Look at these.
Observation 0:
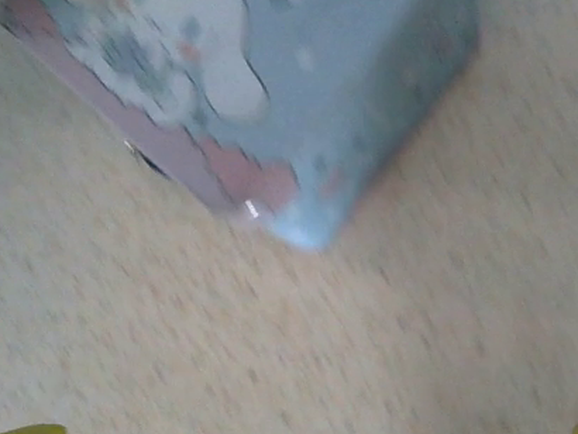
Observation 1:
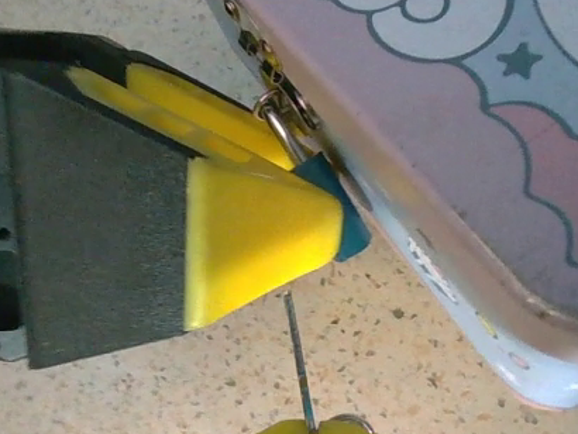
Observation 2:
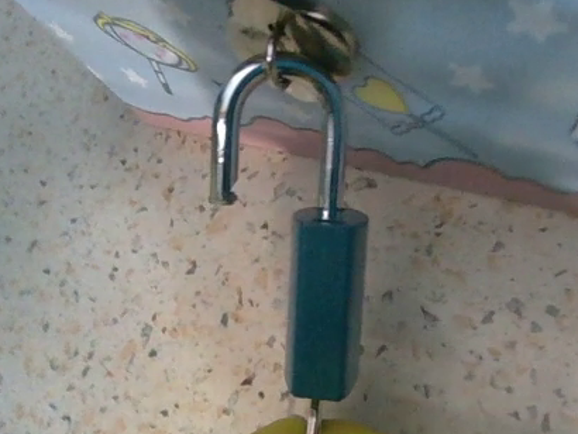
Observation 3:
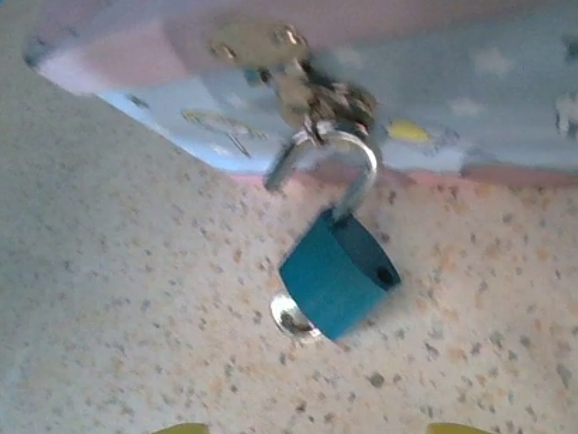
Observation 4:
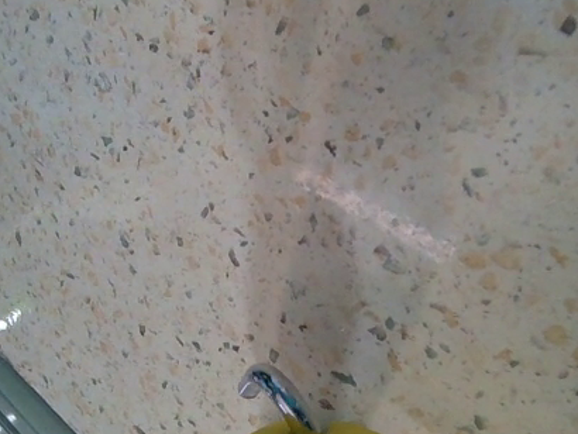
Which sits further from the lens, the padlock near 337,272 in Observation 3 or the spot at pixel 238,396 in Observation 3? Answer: the spot at pixel 238,396 in Observation 3
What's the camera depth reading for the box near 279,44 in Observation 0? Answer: approximately 7 in
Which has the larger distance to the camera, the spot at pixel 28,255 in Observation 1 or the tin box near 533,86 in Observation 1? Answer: the spot at pixel 28,255 in Observation 1
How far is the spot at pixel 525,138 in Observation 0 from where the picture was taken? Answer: approximately 9 in
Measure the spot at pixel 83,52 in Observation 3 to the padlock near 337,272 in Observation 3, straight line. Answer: approximately 3 in
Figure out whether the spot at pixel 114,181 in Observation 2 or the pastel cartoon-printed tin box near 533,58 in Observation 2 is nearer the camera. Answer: the pastel cartoon-printed tin box near 533,58 in Observation 2
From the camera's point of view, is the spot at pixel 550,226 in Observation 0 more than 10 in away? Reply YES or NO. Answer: NO
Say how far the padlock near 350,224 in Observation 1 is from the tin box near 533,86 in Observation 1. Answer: approximately 2 in
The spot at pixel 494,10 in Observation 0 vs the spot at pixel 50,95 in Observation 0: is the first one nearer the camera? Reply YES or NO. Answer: YES
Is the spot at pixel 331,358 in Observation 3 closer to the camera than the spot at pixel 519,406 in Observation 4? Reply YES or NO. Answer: NO
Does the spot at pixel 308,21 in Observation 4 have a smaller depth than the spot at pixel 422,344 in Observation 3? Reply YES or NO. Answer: YES
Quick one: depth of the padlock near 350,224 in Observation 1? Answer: approximately 5 in
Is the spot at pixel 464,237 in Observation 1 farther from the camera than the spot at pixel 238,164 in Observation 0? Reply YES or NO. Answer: NO
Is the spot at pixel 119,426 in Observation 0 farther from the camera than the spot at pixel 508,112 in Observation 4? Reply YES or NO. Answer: YES
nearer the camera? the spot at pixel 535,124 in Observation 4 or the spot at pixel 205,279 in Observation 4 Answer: the spot at pixel 535,124 in Observation 4
